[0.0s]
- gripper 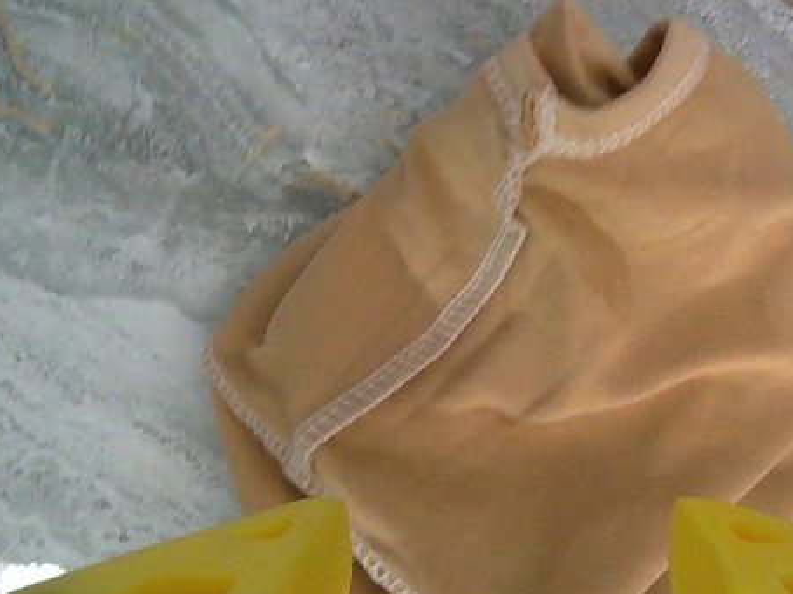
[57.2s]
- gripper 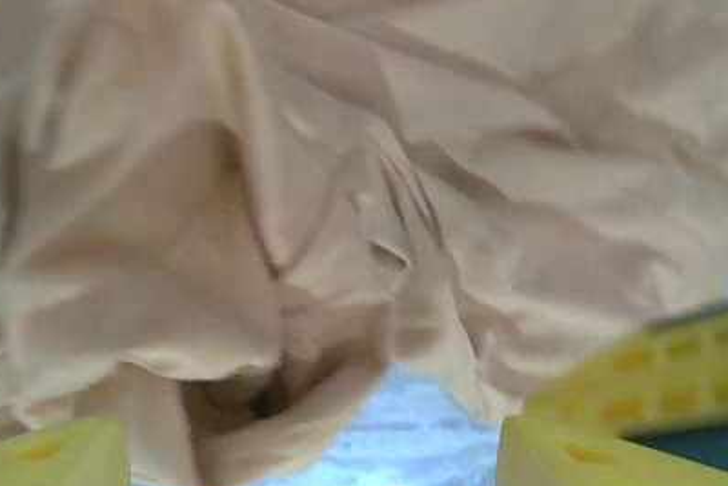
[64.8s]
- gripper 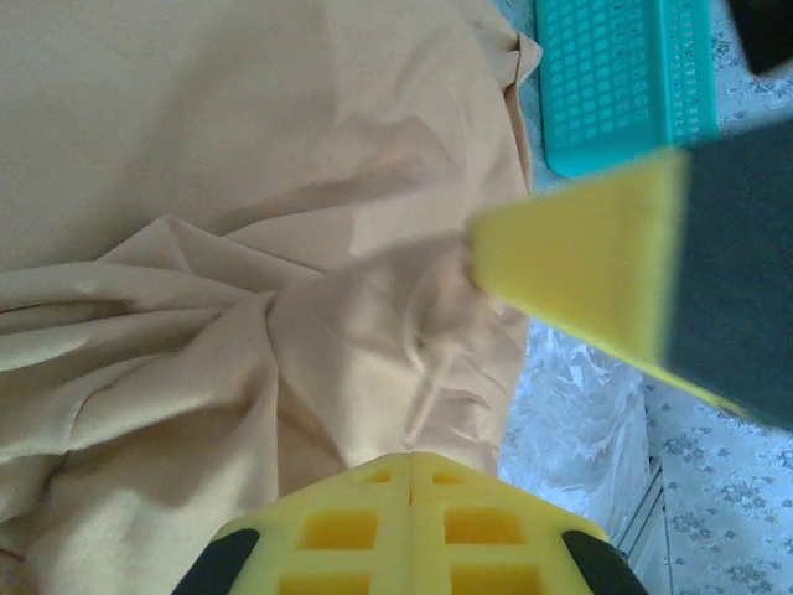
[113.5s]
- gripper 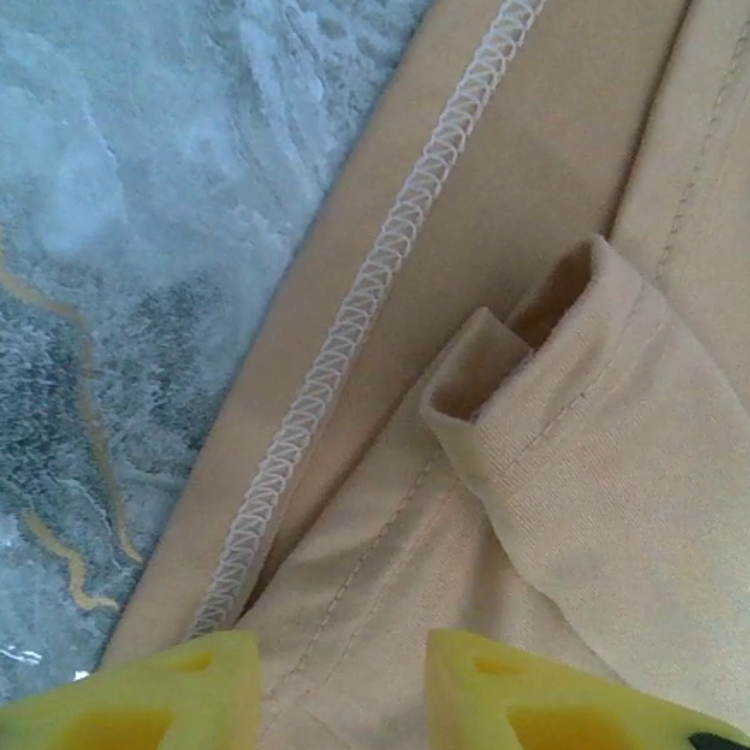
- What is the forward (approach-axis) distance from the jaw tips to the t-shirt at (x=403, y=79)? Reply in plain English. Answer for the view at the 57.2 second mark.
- Close to 16.6 cm.
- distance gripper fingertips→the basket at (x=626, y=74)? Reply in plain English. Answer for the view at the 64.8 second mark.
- Looks like 36.8 cm.
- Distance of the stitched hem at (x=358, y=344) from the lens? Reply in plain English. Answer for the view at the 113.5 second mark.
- Approximately 11.5 cm.
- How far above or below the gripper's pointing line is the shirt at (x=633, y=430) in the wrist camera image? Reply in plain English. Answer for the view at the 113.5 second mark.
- Just 2.2 cm up.
